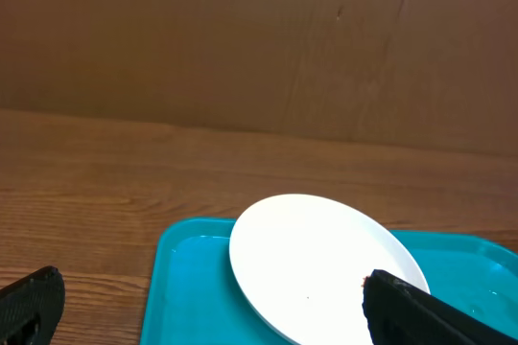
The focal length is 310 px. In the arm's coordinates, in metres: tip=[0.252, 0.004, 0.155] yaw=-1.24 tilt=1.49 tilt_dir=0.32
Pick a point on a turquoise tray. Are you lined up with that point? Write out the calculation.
Turquoise tray: pixel (199, 312)
Where the gripper would land if lowered vertically: below the image
Gap right in the image ≈ 0.007 m
Gap up in the image ≈ 0.102 m
Image right, in the arm's axes = (cos(yaw), sin(yaw)) = (cos(-1.24), sin(-1.24)) = (0.325, -0.946)
Image up, in the arm's axes = (-sin(yaw), cos(yaw)) = (0.946, 0.325)
Move = gap right · image right + gap up · image up = 0.007 · (0.325, -0.946) + 0.102 · (0.946, 0.325) = (0.099, 0.027) m
New position = tip + move = (0.252, 0.004) + (0.099, 0.027) = (0.351, 0.031) m
Length of the move = √(0.099² + 0.027²) = 0.103 m
Lined up (within 0.02 m)? 0.103 ≥ 0.02, so no
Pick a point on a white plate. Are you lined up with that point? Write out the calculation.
White plate: pixel (310, 245)
Where the gripper would land if lowered vertically: below the image
Gap right in the image ≈ 0.125 m
Gap up in the image ≈ 0.189 m
Image right, in the arm's axes = (cos(yaw), sin(yaw)) = (cos(-1.24), sin(-1.24)) = (0.325, -0.946)
Image up, in the arm's axes = (-sin(yaw), cos(yaw)) = (0.946, 0.325)
Move = gap right · image right + gap up · image up = 0.125 · (0.325, -0.946) + 0.189 · (0.946, 0.325) = (0.219, -0.057) m
New position = tip + move = (0.252, 0.004) + (0.219, -0.057) = (0.471, -0.053) m
Length of the move = √(0.219² + (-0.057)²) = 0.226 m
Lined up (within 0.02 m)? 0.226 ≥ 0.02, so no
